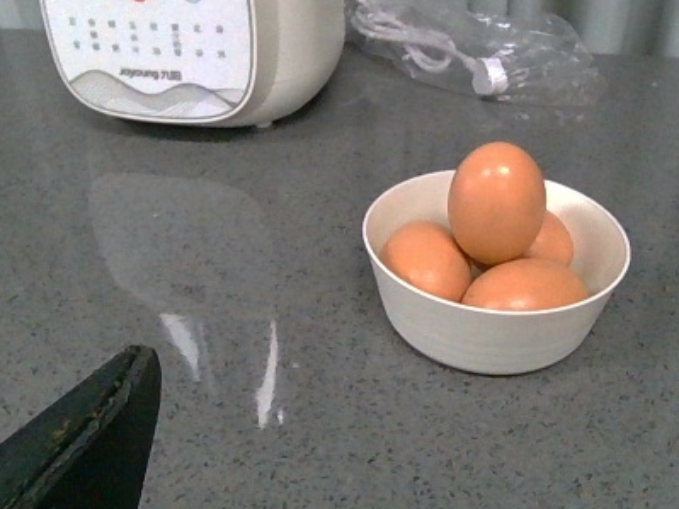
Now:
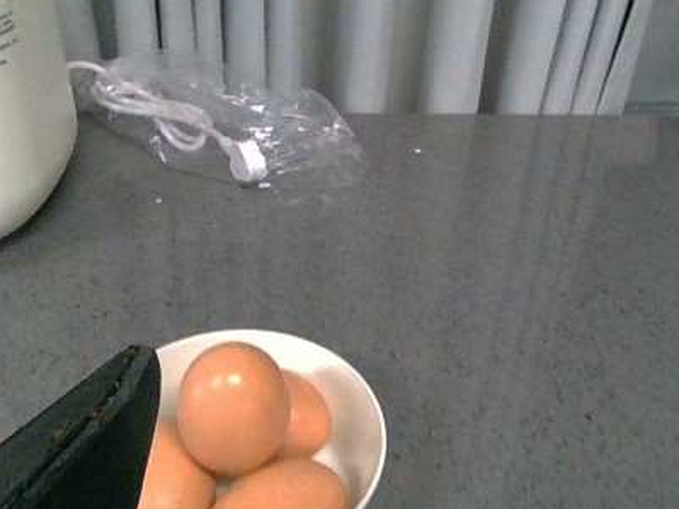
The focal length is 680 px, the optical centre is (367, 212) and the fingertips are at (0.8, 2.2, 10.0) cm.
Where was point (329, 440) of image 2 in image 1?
[570, 265]
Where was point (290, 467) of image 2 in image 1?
[540, 261]
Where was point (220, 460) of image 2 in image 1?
[482, 244]
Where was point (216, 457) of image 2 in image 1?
[479, 239]
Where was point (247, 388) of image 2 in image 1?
[514, 180]
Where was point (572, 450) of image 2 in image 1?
out of view
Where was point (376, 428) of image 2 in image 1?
[620, 250]
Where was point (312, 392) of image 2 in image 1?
[557, 224]
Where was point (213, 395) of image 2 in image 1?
[483, 183]
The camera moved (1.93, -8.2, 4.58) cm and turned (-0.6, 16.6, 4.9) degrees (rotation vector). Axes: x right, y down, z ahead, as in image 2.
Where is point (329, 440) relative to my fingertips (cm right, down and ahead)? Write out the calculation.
Same point in image 1: (570, 265)
Lens distortion: small
Corrected for the turn = (570, 265) rotated by (0.6, -16.6, -4.9) degrees = (371, 247)
Parallax in y = 247 - 440 = -193 px
Pixels from centre = 247 - 212 = 35 px
Depth = (focal length * move down - pixels from centre * move ahead) / parallax = (680 * (-8.2) - 35 * 4.58) / (-193) = (-5576 - 160.3) / (-193) = -5736.3 / (-193) = 29.7 cm
Right of the camera = (x - centre x) * depth / focal length = (329 - 367) * 29.7 / 680 = -1.7 cm
Down from the camera = (y - centre y) * depth / focal length = (440 - 212) * 29.7 / 680 = 10.0 cm
From the fingertips = (right, down, depth) - fingertips = (-1.7, 10.0, 29.7) - (0.8, 2.2, 10.0) = (-2.5, 7.8, 19.7) cm
Would the fingertips close on that exact spot? no
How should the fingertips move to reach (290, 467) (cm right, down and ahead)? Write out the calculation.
Same point in image 1: (540, 261)
Lens distortion: small
Corrected for the turn = (540, 261) rotated by (0.6, -16.6, -4.9) degrees = (343, 246)
Parallax in y = 246 - 467 = -221 px
Pixels from centre = 246 - 212 = 34 px
Depth = (focal length * move down - pixels from centre * move ahead) / parallax = (680 * (-8.2) - 34 * 4.58) / (-221) = (-5576 - 155.72) / (-221) = -5731.72 / (-221) = 25.9 cm
Right of the camera = (x - centre x) * depth / focal length = (290 - 367) * 25.9 / 680 = -2.9 cm
Down from the camera = (y - centre y) * depth / focal length = (467 - 212) * 25.9 / 680 = 9.7 cm
From the fingertips = (right, down, depth) - fingertips = (-2.9, 9.7, 25.9) - (0.8, 2.2, 10.0) = (-3.7, 7.5, 15.9) cm
Would the fingertips close on that exact spot? no
